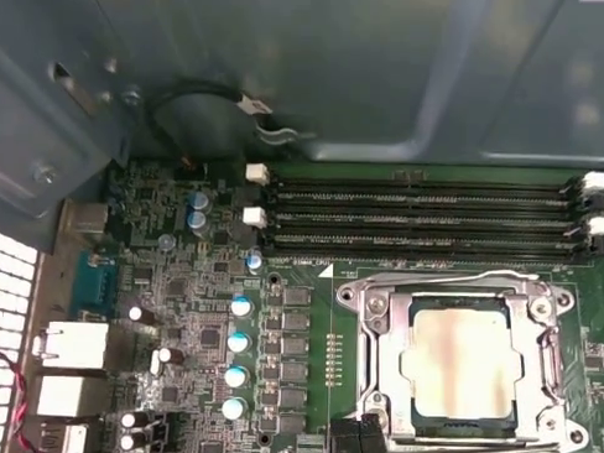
measured depth of the point at <339, 289> (millimeters) = 212
the point at <504, 435> camera distance (millimeters) = 186
the cpu at <465, 363> camera depth (millimeters) = 192
camera range to the point at <160, 64> (millimeters) = 173
depth of the point at <362, 409> (millimeters) = 194
Euclidean the cpu at <465, 363>–the point at <339, 289> (millimeters) = 60
